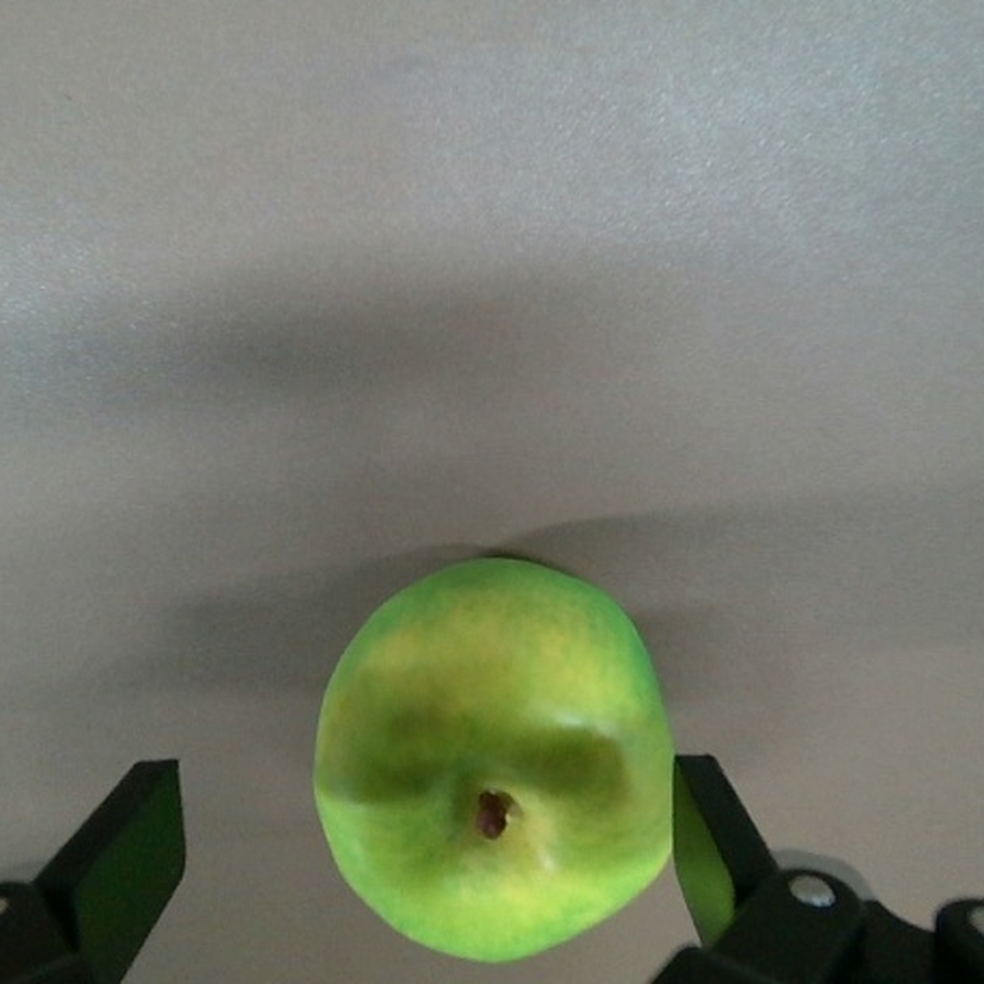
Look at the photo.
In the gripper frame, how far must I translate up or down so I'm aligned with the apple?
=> Nudge it 1 cm up.
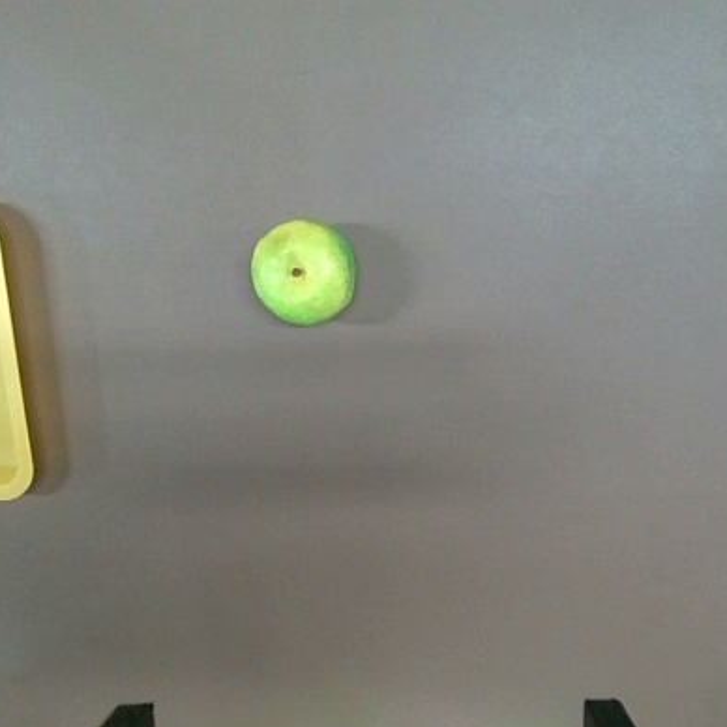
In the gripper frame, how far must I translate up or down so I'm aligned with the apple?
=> Nudge it 15 cm up.
